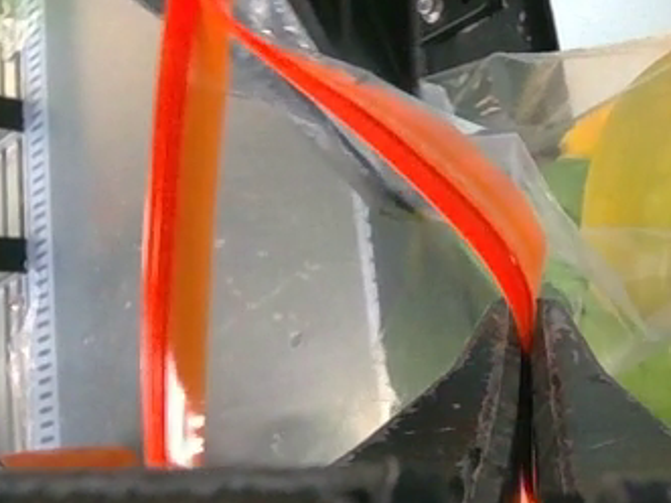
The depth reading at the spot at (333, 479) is 4 cm.
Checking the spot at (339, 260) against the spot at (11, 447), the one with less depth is the spot at (339, 260).
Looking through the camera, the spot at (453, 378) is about 10 cm away.
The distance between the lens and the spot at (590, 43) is 38 cm.
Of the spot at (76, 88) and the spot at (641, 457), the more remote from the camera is the spot at (76, 88).
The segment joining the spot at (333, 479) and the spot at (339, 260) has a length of 46 cm.
